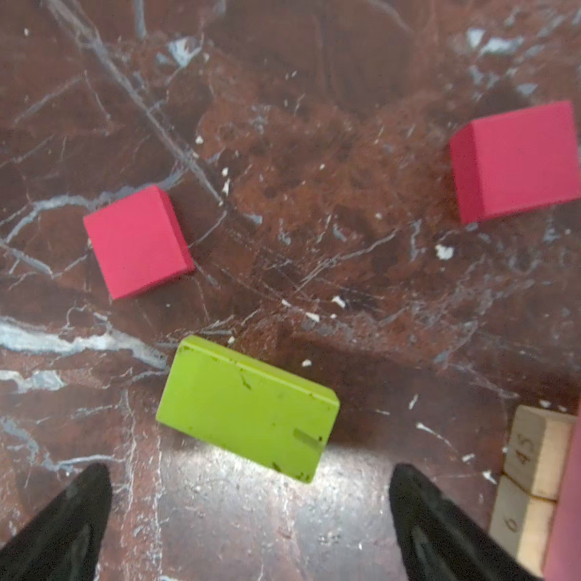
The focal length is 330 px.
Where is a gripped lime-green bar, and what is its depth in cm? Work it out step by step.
Position in the image: (234, 402)
Edge pixels: (169, 376), (328, 440)
Size in pixels = √((328 - 169)² + (440 - 376)²) = 171 px
Real size ≈ 6.0 cm
Depth = focal length × real size / size in pixels = 330 × 6.0 / 171 = 11.6 cm
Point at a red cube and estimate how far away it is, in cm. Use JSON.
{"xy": [515, 152], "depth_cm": 10.5}
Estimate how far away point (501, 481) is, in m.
0.123
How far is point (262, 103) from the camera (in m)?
0.126
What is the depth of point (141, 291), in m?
0.129
